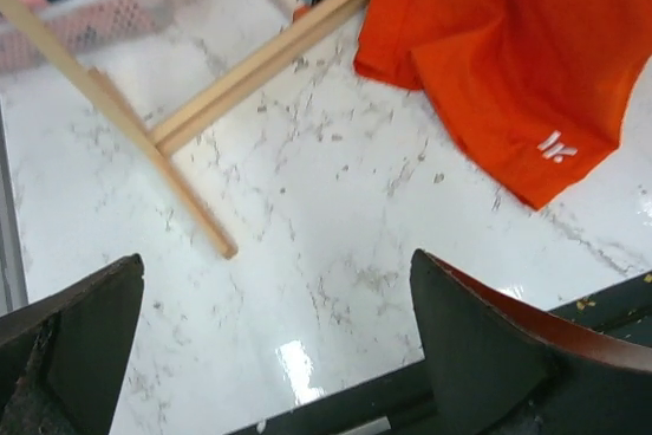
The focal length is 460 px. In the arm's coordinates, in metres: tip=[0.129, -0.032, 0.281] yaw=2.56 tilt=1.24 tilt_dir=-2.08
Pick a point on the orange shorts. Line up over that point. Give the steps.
Orange shorts: pixel (516, 19)
Going straight down, the gripper lands at: (343, 333)
Error right in the image ≈ 0.168 m
Error up in the image ≈ 0.254 m
Image right, in the arm's axes = (cos(yaw), sin(yaw)) = (cos(2.56), sin(2.56)) = (-0.836, 0.549)
Image up, in the arm's axes = (-sin(yaw), cos(yaw)) = (-0.549, -0.836)
Move = error right * image right + error up * image up = 0.168 * (-0.836, 0.549) + 0.254 * (-0.549, -0.836) = (-0.280, -0.120) m
New position = tip + move = (0.129, -0.032) + (-0.280, -0.120) = (-0.151, -0.152) m
Distance to move = sqrt((-0.280)^2 + (-0.120)^2) = 0.305 m
Lined up before the move (within 0.02 m)? 0.305 >= 0.02, so no
